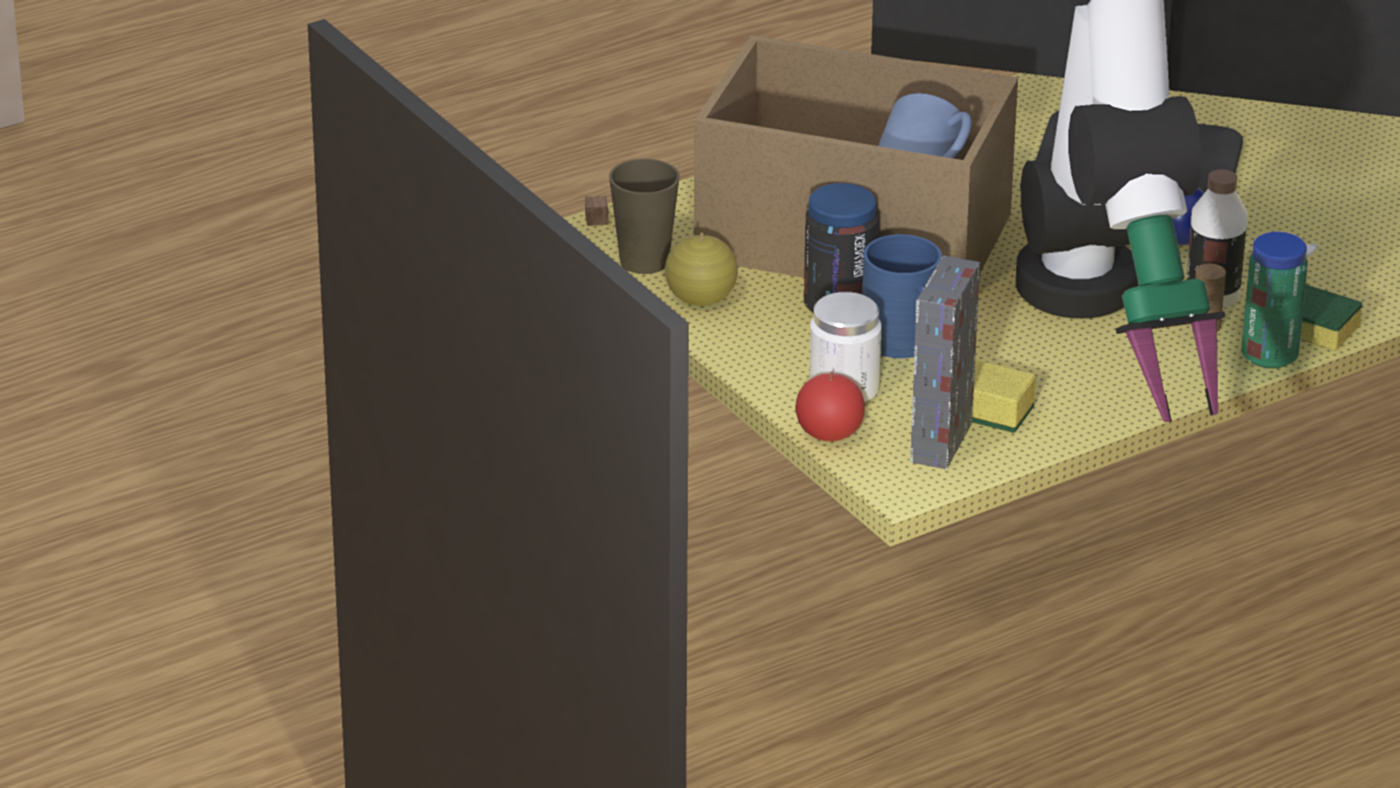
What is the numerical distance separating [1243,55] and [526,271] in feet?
3.231

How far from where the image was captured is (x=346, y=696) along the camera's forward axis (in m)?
4.789

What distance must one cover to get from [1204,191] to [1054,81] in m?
0.304

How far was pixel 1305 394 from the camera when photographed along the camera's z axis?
5.743m

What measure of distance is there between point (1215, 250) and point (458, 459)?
0.823m

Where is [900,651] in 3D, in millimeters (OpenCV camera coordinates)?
(248, 318, 5249)

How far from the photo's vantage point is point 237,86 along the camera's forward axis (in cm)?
644.3

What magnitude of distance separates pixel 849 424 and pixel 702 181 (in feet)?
1.313

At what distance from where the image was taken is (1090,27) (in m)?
4.190

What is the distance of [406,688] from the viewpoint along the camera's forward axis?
4632 millimetres

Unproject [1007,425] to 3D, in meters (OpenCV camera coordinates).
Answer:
(0.310, 0.032, 4.282)

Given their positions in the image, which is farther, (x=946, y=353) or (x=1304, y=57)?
(x=1304, y=57)

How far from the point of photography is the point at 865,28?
6.611 m

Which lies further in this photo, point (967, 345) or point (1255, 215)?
point (1255, 215)

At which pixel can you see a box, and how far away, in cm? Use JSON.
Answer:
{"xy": [944, 362], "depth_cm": 416.1}

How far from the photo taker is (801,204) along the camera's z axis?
14.713 ft

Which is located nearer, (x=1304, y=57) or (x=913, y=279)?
(x=913, y=279)

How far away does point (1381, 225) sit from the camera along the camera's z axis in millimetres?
4632

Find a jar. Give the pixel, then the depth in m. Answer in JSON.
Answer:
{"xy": [847, 340], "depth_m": 4.275}
